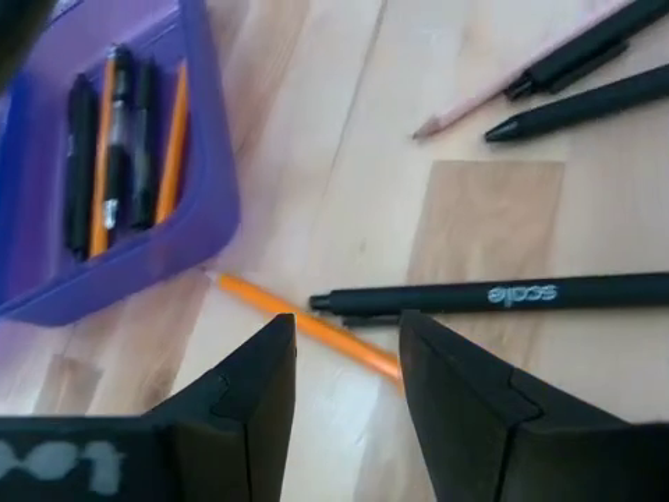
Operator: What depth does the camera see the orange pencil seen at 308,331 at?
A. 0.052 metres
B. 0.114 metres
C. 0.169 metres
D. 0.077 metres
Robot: C
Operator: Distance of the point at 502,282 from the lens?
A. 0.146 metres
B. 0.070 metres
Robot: A
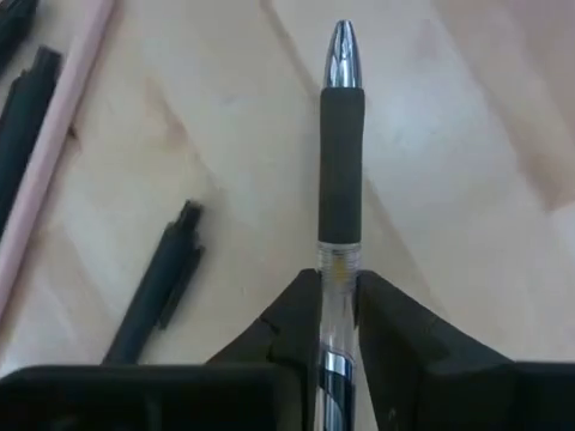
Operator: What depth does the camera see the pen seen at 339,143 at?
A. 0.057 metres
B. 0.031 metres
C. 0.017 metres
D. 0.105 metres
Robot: D
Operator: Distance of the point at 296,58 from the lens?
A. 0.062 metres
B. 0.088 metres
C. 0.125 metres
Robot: C
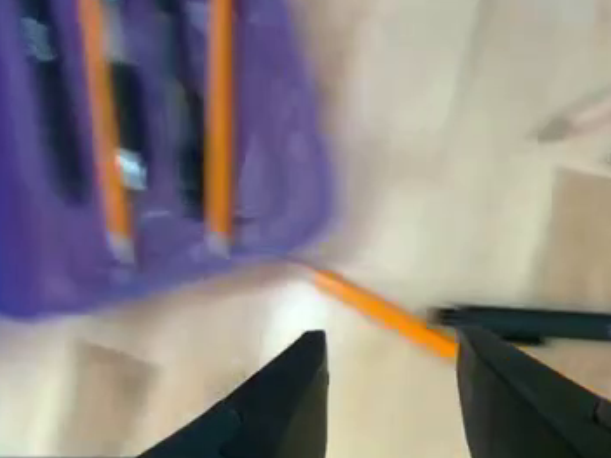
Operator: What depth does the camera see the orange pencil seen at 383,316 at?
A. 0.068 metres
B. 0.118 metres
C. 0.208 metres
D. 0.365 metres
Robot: C
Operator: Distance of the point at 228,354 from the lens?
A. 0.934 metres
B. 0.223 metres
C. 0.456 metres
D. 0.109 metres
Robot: B
